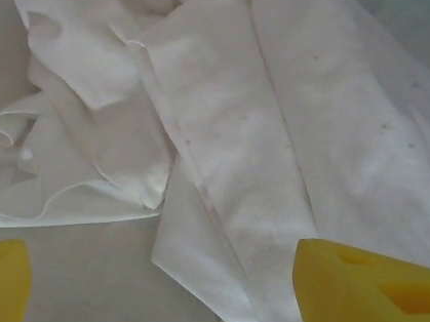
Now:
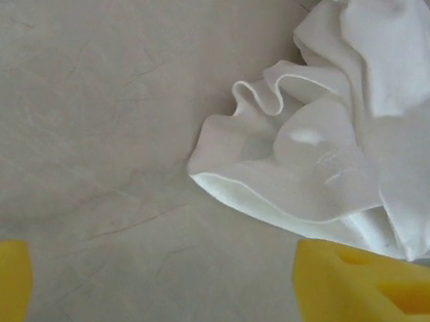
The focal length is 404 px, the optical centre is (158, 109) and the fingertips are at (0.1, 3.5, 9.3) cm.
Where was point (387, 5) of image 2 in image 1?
[54, 28]
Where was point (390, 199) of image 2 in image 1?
[110, 172]
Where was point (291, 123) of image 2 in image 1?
[23, 147]
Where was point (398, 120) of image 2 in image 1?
[122, 103]
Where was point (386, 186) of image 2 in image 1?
[108, 163]
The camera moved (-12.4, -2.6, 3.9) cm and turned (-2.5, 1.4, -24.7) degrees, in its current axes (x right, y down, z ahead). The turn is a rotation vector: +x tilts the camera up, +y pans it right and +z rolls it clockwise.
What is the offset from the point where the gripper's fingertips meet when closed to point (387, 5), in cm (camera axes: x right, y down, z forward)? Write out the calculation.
Same point in image 1: (54, 28)
Lens distortion: small
Without the rotation = (54, 28) rotated by (2.5, -1.4, 24.7) degrees = (90, -29)
Shift in x = 90 - 387 = -297 px
Pixels from centre = 90 - 158 = -68 px
Depth = (focal length · move right - pixels from centre · move ahead) / shift = (404 · (-12.4) - (-68) · 3.9) / (-297) = (-5009.6 - (-265.2)) / (-297) = -4744.4 / (-297) = 16.0 cm
Right of the camera = (x - centre x) · depth / focal length = (387 - 158) · 16.0 / 404 = 9.1 cm
Down from the camera = (y - centre y) · depth / focal length = (5 - 109) · 16.0 / 404 = -4.1 cm
Offset = (right, down, depth) - fingertips = (9.1, -4.1, 16.0) - (0.1, 3.5, 9.3) = (9.0, -7.6, 6.7) cm
Between the fingers? no
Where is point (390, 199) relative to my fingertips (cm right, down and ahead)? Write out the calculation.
Same point in image 1: (110, 172)
Lens distortion: small
Without the rotation = (110, 172) rotated by (2.5, -1.4, 24.7) degrees = (82, 127)
Shift in x = 82 - 390 = -308 px
Pixels from centre = 82 - 158 = -76 px
Depth = (focal length · move right - pixels from centre · move ahead) / shift = (404 · (-12.4) - (-76) · 3.9) / (-308) = (-5009.6 - (-296.4)) / (-308) = -4713.2 / (-308) = 15.3 cm
Right of the camera = (x - centre x) · depth / focal length = (390 - 158) · 15.3 / 404 = 8.8 cm
Down from the camera = (y - centre y) · depth / focal length = (199 - 109) · 15.3 / 404 = 3.4 cm
Offset = (right, down, depth) - fingertips = (8.8, 3.4, 15.3) - (0.1, 3.5, 9.3) = (8.7, -0.1, 6.0) cm
Between the fingers? no
